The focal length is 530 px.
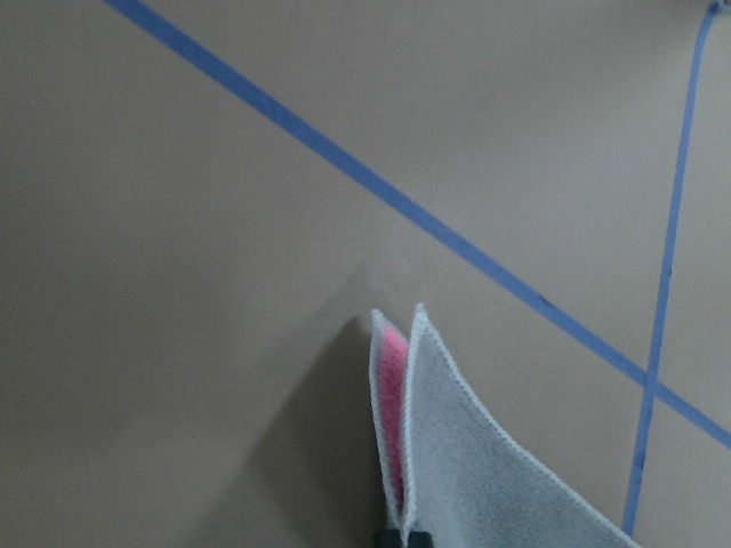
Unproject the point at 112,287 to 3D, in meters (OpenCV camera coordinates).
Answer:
(-0.088, 0.004, 0.185)

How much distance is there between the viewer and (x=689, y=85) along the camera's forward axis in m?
0.404

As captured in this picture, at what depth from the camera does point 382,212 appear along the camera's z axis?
0.245 metres

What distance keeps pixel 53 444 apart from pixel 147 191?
0.301ft

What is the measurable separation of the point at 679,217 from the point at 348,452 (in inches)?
11.43

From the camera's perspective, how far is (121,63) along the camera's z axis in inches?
7.85

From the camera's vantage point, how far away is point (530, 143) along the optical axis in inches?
11.94

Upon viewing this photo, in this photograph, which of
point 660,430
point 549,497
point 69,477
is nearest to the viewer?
point 69,477

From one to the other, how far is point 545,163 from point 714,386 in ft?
0.624

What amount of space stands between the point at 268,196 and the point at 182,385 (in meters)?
0.082

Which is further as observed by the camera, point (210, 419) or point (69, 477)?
point (210, 419)

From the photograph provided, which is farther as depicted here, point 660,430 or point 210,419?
point 660,430

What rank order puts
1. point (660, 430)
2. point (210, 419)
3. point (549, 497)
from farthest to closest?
1. point (660, 430)
2. point (549, 497)
3. point (210, 419)

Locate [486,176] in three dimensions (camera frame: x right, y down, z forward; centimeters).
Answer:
(6.4, -5.3, 28.1)

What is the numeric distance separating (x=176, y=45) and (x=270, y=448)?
163mm

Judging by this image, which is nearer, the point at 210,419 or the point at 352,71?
the point at 210,419

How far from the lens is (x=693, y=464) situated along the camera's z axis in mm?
321

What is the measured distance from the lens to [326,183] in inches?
9.19

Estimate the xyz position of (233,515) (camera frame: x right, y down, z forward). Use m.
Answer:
(-0.047, 0.086, 0.190)

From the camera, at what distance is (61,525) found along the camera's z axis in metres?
0.165

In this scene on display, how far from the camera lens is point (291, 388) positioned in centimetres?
20.9

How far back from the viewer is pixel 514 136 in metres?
0.298

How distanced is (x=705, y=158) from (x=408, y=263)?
29.0 cm
